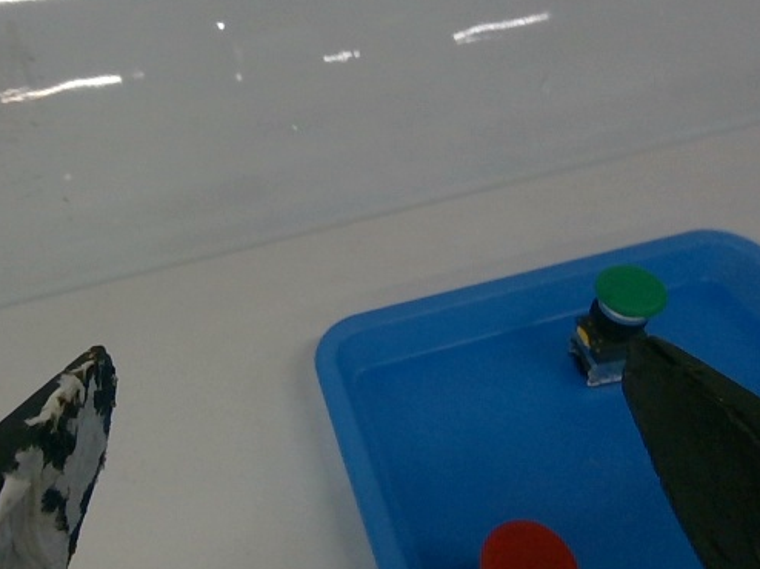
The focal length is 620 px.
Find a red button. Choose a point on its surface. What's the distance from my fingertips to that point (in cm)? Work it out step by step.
Where the fingertips would meet: pixel (373, 368), depth: about 10.0 cm
Red button: pixel (523, 549), depth: about 25.4 cm
Forward = object depth - fingertip depth = 25.4 - 10.0 = 15.4 cm
Right of the fingertips: about 7.6 cm
Down from the fingertips: about 11.0 cm
Straight-line distance = sqrt(forward^2 + right^2 + down^2) = sqrt(15.4^2 + 7.6^2 + 11.0^2) = 20.4 cm
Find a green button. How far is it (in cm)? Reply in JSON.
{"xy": [630, 288], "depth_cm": 35.3}
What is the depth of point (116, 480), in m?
0.371
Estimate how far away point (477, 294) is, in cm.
41.9
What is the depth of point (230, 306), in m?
0.472
